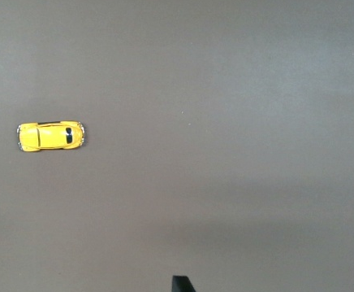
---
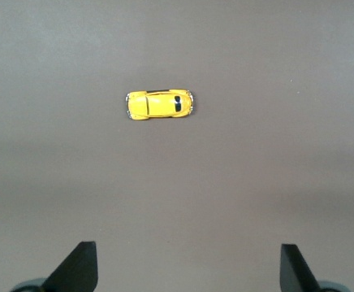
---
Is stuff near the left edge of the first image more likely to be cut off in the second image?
No

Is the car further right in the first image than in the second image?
No

